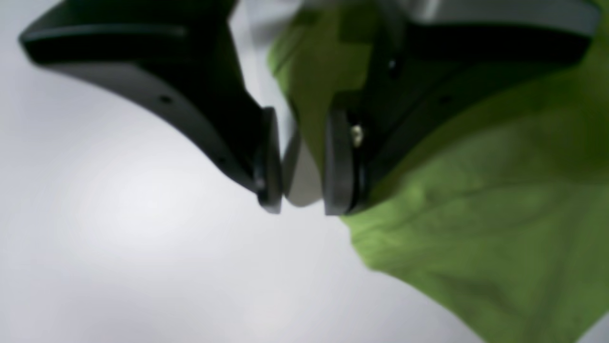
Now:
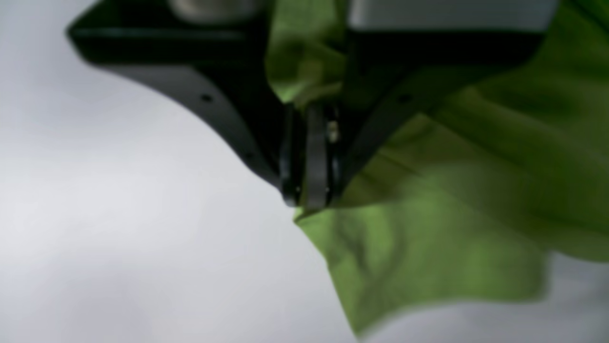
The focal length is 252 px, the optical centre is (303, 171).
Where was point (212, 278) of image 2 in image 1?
[317, 257]
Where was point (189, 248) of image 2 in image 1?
[283, 224]
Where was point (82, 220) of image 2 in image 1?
[158, 205]
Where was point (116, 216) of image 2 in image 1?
[195, 196]
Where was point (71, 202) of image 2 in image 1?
[142, 186]
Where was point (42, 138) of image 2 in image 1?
[90, 117]
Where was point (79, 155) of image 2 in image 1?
[138, 129]
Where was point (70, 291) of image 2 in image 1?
[160, 287]
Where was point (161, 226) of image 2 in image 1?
[246, 202]
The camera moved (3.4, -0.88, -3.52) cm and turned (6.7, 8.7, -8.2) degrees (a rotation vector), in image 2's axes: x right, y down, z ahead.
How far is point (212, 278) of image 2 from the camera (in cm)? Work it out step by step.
Same point in image 1: (317, 257)
Lens distortion: small
Corrected for the turn = (317, 257) rotated by (-6.7, -8.7, 8.2) degrees = (263, 291)
Parallax in x = 263 - 212 = 51 px
Pixels from centre = 263 - 303 = -40 px
Depth = (focal length * move right - pixels from centre * move ahead) / parallax = (252 * 3.4 - (-40) * (-3.52)) / 51 = (856.8 - 140.8) / 51 = 716 / 51 = 14.0 cm
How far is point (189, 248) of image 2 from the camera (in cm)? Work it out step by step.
Same point in image 1: (283, 224)
Lens distortion: small
Corrected for the turn = (283, 224) rotated by (-6.7, -8.7, 8.2) degrees = (232, 251)
Parallax in x = 232 - 189 = 43 px
Pixels from centre = 232 - 303 = -71 px
Depth = (focal length * move right - pixels from centre * move ahead) / parallax = (252 * 3.4 - (-71) * (-3.52)) / 43 = (856.8 - 249.92) / 43 = 606.88 / 43 = 14.1 cm
